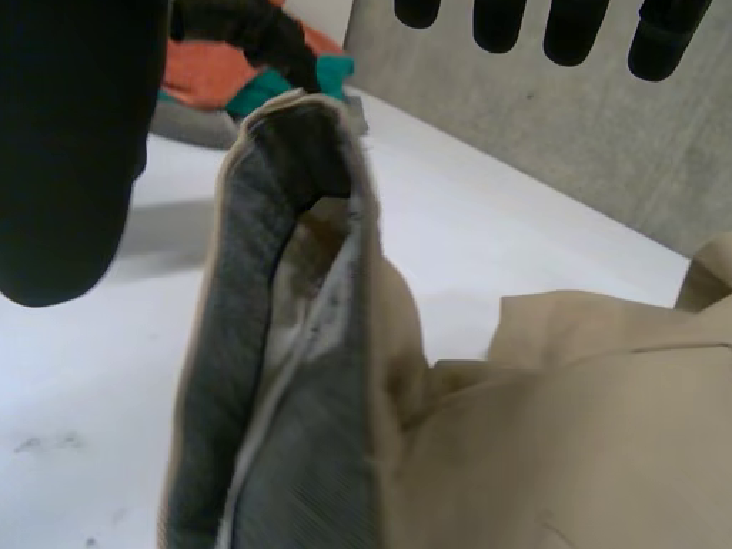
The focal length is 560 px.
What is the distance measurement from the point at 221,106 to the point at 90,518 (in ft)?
1.442

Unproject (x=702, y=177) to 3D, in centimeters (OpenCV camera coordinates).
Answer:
(39.8, -11.5, 64.0)

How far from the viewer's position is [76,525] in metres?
0.224

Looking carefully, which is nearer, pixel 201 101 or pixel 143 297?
pixel 143 297

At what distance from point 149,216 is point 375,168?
27.6cm

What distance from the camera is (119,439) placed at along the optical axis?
260 mm

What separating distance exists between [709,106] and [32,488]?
0.711 m

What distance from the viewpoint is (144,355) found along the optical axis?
0.307m

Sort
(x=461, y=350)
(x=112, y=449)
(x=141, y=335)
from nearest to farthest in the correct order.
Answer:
1. (x=112, y=449)
2. (x=141, y=335)
3. (x=461, y=350)

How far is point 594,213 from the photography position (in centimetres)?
71.9

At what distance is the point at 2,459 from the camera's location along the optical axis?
24.0 centimetres

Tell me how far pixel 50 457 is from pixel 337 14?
2.756 ft

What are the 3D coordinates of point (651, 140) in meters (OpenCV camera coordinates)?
(0.352, -0.166, 0.669)

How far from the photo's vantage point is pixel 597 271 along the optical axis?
549 millimetres

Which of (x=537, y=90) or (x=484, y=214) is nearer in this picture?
(x=484, y=214)

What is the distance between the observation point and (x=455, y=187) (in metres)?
0.649

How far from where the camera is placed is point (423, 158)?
709 millimetres

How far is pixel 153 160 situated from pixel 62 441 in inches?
12.37

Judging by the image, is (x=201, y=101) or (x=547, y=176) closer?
(x=201, y=101)

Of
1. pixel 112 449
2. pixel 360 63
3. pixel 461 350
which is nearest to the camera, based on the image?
pixel 112 449

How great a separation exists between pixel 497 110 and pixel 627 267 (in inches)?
13.07

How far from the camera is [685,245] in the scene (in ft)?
2.201

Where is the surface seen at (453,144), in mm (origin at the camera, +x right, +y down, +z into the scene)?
(128, -192, 817)
